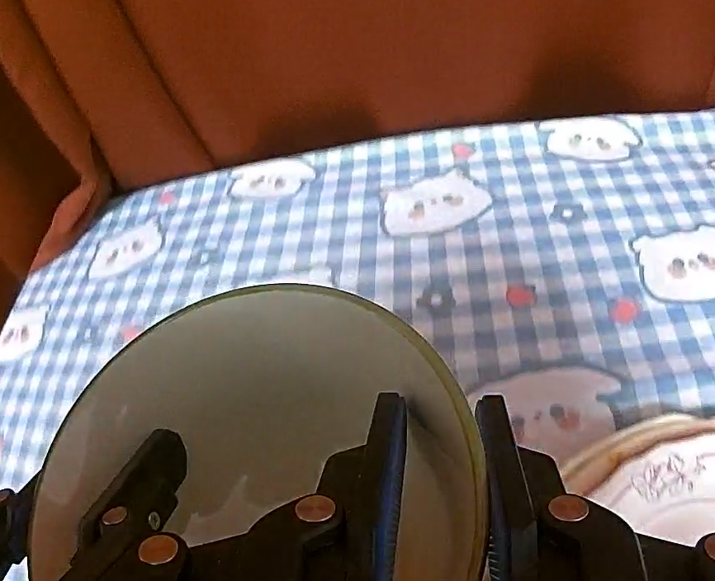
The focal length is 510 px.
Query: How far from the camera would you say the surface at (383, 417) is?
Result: 104 millimetres
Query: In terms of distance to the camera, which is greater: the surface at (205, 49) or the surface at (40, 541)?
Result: The surface at (205, 49)
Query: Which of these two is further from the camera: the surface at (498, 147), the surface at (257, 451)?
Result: The surface at (498, 147)
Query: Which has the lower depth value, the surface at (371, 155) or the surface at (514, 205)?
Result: The surface at (514, 205)
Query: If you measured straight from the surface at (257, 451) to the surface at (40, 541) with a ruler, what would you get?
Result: 75 millimetres
